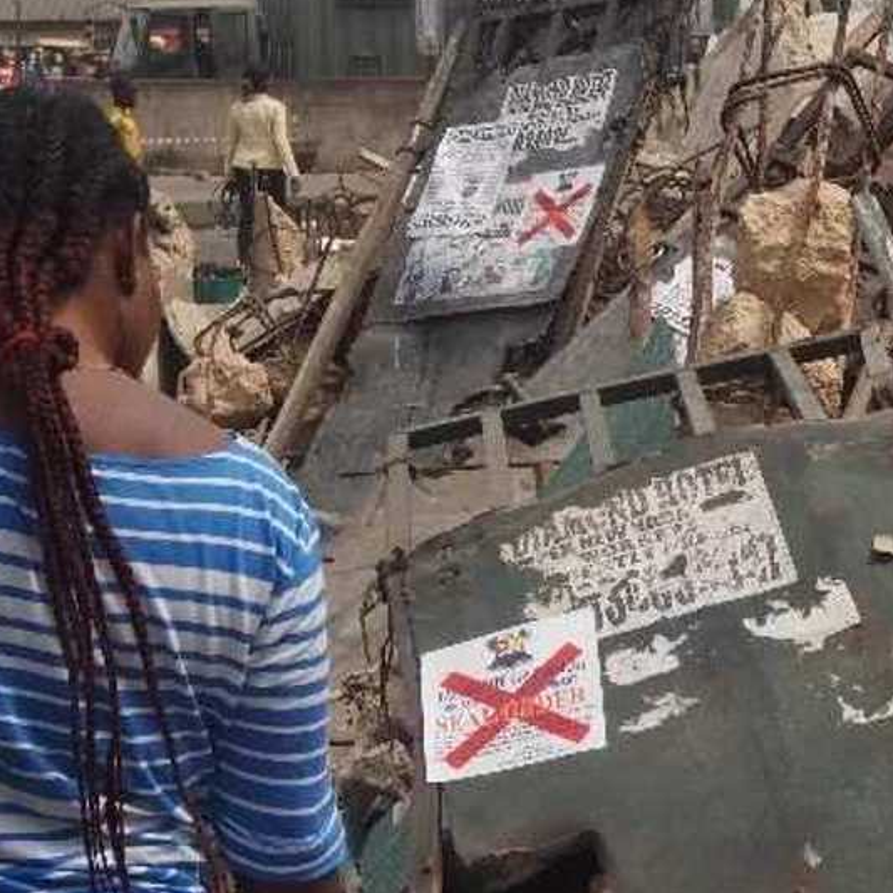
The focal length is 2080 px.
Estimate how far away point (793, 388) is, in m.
3.949
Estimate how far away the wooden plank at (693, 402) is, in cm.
387.7
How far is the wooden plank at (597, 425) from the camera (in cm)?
388.9
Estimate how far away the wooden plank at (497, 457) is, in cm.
397.5
